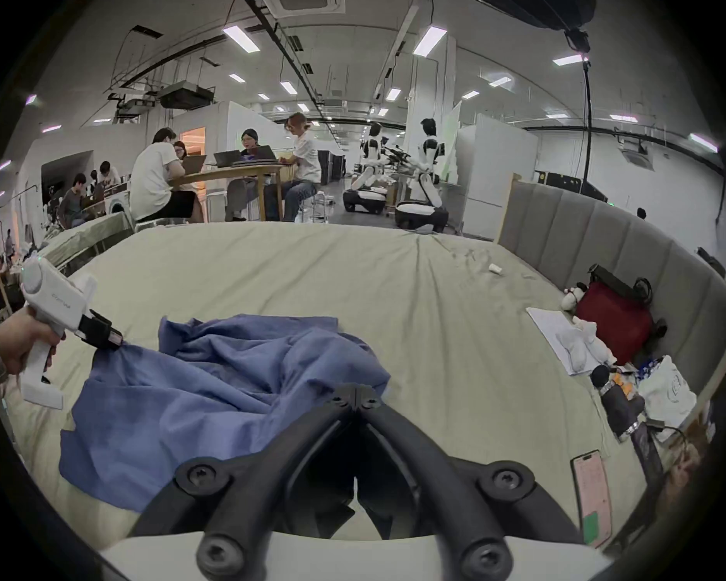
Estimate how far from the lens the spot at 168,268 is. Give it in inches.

Roughly 18.1 in from the viewpoint.

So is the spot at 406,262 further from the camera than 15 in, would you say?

Yes.

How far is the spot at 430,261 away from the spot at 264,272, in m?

About 0.471 m apart.

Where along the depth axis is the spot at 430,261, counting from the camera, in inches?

I'd estimate 25.6 in.

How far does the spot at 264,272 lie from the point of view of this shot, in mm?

486 mm or so.

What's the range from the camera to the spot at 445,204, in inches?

It's roughly 128.8 in from the lens.

